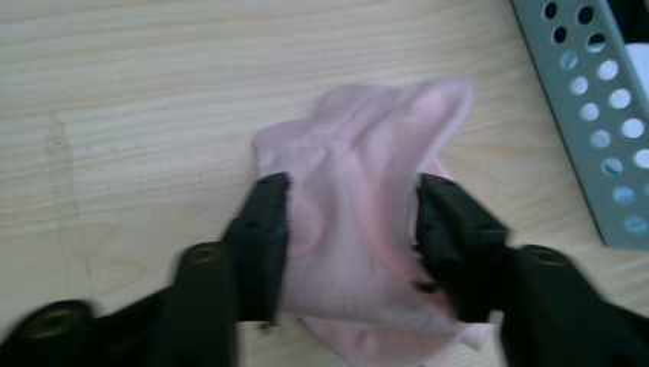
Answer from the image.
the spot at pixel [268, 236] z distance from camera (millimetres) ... 76
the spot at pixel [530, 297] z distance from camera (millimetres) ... 60
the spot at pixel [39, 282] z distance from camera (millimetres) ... 142
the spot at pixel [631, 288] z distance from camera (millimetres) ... 181
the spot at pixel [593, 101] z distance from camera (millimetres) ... 167
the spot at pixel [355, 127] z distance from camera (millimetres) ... 153
